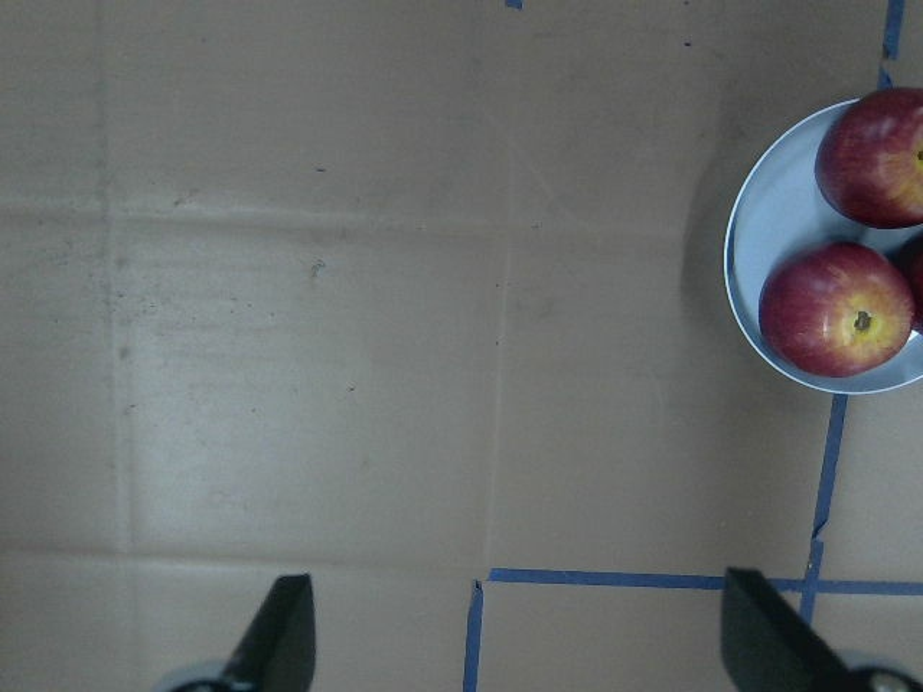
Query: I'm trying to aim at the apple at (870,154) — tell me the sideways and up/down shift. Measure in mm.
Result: 206 mm right / 143 mm up
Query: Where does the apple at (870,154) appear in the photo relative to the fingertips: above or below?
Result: above
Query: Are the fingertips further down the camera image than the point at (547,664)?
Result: no
